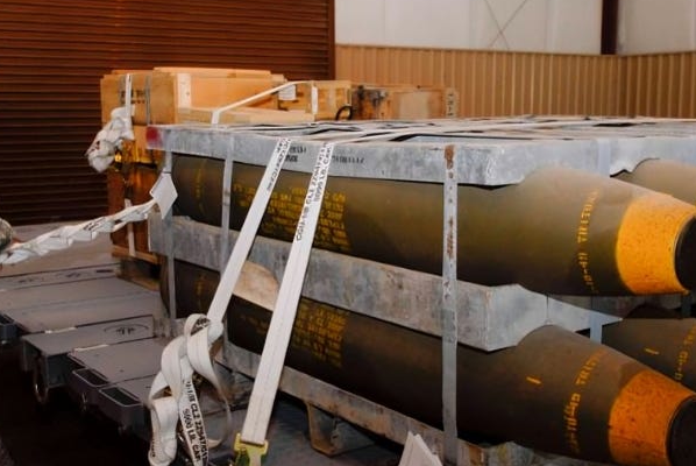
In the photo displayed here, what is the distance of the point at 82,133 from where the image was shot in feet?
29.5

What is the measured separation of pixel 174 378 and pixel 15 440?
2.72 metres

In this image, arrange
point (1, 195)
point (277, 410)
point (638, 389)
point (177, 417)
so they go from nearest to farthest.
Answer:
point (638, 389) < point (177, 417) < point (277, 410) < point (1, 195)

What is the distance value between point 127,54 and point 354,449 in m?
7.29

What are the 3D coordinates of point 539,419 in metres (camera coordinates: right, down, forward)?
(0.43, 0.42, 1.99)

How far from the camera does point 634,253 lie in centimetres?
189

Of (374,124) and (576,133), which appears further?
(374,124)

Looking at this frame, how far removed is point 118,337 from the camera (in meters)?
3.70

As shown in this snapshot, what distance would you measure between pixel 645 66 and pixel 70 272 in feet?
35.8

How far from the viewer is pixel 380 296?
2.35 meters

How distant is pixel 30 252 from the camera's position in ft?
11.3

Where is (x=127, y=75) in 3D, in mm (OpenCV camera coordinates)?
(-1216, -869, 4880)

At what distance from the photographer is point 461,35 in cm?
1243

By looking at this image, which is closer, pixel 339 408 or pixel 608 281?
pixel 608 281

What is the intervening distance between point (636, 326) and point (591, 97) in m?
12.3

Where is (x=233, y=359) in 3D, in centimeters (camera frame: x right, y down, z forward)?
(-39, 43, 298)

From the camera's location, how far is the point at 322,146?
8.24ft

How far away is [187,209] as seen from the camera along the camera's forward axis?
3226 millimetres

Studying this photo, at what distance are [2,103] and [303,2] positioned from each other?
11.6 feet

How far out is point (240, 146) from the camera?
289cm

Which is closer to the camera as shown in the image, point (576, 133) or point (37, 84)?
point (576, 133)

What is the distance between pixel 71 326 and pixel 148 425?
4.03 ft

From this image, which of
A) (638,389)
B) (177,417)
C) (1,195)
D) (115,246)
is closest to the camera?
(638,389)
